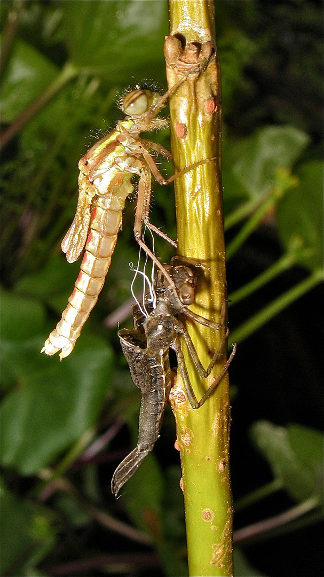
- the green plant stem at pixel (x=275, y=307) distance from lens: 9.9 cm
- depth reading for the damselfly at pixel (x=110, y=205): 5.8 cm
- viewer distance to the green leaf at pixel (x=292, y=455): 10.0 cm
- the point at (x=202, y=250) distance from viewpoint: 4.8 cm
- measured depth of the point at (x=112, y=176): 5.7 cm
- the point at (x=140, y=150) depth value: 5.7 cm
- viewer distance to the point at (x=311, y=9): 13.5 cm
- distance the damselfly at pixel (x=110, y=205) to the green leaf at pixel (x=292, y=455): 5.4 cm
